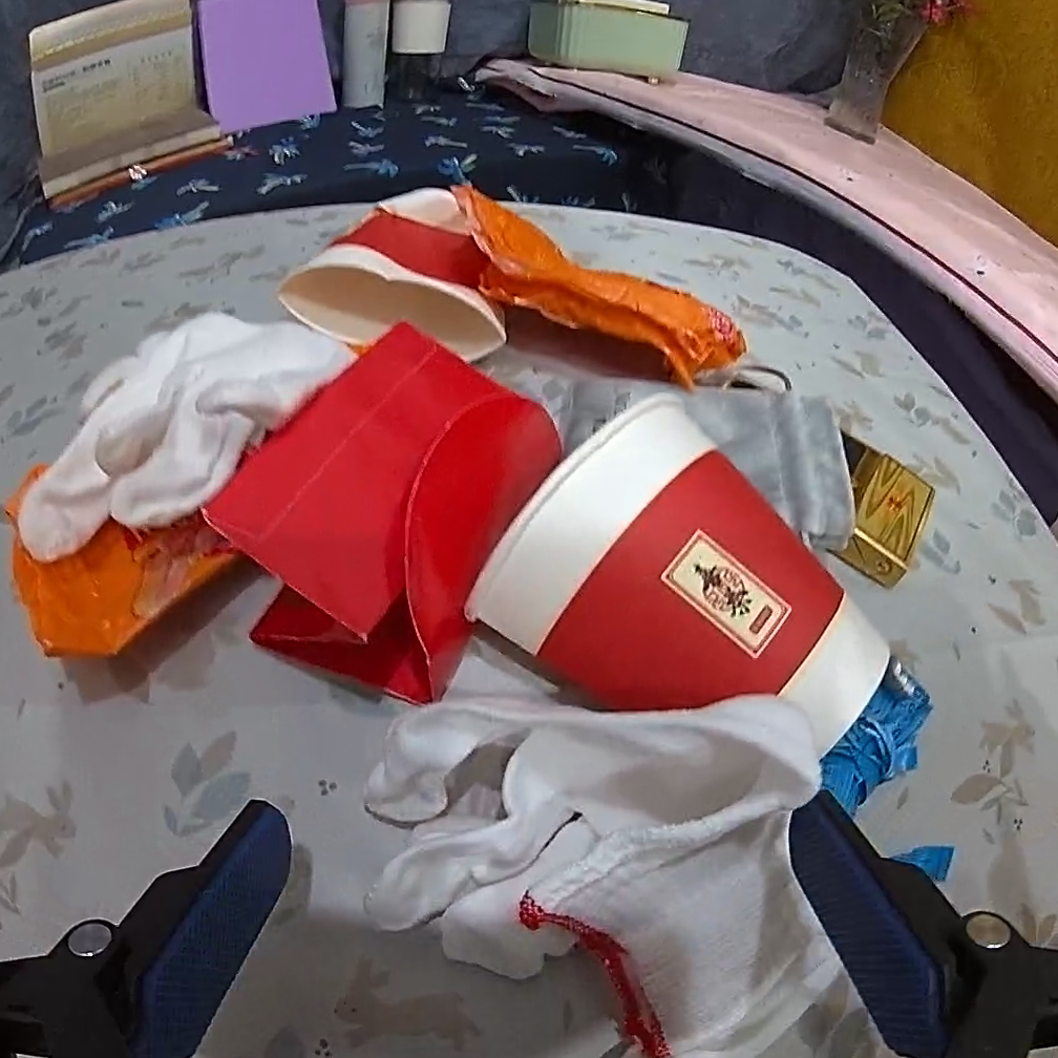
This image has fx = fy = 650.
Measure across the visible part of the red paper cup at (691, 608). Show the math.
Actual span ~ 6.2 cm
Edge pixels: (593, 696), (786, 524)
Apparent span = sqrt((786 - 593)**2 + (696 - 524)**2) = 259 px
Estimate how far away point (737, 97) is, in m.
0.707
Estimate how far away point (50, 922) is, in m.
0.108
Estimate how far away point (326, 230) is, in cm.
31.1
